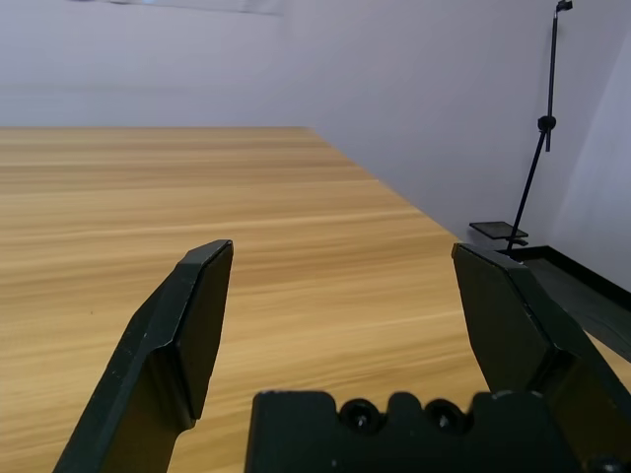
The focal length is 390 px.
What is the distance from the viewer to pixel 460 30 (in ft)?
3.872

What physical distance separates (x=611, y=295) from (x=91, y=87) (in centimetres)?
205.7

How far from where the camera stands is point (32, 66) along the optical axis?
0.853 m

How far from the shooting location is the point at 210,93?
1001 millimetres

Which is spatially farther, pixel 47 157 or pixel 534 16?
pixel 534 16

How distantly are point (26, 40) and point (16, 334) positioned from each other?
32.25 inches

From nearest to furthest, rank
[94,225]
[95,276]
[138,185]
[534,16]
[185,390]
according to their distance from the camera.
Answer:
[185,390] < [95,276] < [94,225] < [138,185] < [534,16]

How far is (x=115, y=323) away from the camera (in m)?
0.322

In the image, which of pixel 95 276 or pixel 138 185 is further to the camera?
pixel 138 185

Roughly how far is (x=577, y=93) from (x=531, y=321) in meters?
1.743

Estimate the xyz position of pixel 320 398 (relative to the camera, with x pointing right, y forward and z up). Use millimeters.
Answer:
(2, 61, -26)

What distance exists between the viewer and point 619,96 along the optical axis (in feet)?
4.739

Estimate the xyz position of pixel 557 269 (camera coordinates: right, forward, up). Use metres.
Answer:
(1.206, 1.874, -0.165)

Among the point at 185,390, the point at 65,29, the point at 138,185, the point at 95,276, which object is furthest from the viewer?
the point at 65,29

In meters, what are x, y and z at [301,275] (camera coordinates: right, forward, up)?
(-0.009, 0.404, -0.041)

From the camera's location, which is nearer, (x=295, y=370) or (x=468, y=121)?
(x=295, y=370)

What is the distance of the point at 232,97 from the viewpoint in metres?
1.024

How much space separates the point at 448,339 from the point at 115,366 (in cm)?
28.2

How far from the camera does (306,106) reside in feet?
3.640

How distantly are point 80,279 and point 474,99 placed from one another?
1295mm

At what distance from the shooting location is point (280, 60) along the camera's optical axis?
3.388 feet

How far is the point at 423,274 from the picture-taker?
41.0 cm

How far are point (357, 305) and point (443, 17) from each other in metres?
1.125
